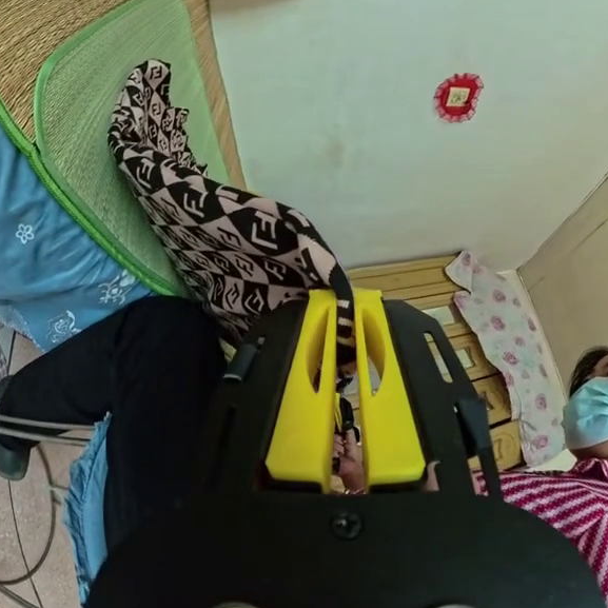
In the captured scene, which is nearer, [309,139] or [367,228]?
[309,139]

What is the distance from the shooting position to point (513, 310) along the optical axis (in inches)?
79.97

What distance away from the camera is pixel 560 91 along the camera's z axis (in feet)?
3.121

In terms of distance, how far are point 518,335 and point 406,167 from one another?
1.559 metres

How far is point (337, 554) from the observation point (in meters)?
0.043

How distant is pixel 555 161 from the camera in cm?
141.3

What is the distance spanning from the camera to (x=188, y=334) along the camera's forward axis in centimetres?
40.3

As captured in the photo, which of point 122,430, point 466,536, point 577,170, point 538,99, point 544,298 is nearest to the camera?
point 466,536

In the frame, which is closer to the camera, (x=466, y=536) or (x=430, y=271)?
(x=466, y=536)

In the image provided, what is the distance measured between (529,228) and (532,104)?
136.3cm

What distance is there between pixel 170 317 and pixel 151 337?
0.044 metres

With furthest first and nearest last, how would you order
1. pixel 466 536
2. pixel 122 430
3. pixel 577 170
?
pixel 577 170
pixel 122 430
pixel 466 536

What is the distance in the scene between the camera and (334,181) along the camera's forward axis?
1.588m

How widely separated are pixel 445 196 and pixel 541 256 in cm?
166.0

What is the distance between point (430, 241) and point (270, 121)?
1.557 metres

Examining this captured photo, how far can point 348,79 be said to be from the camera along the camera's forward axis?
1.056 m

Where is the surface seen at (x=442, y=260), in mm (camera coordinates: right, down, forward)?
(1169, -371, 2322)

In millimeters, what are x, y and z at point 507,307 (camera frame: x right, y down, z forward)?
(1648, 31, 2042)

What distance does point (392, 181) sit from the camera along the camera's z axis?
1616 millimetres

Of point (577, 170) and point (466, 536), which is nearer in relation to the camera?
point (466, 536)

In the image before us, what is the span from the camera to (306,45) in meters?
0.910

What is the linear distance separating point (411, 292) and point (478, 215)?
806 mm

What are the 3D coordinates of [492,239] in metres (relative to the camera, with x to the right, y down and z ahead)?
(1.642, -0.570, 2.215)
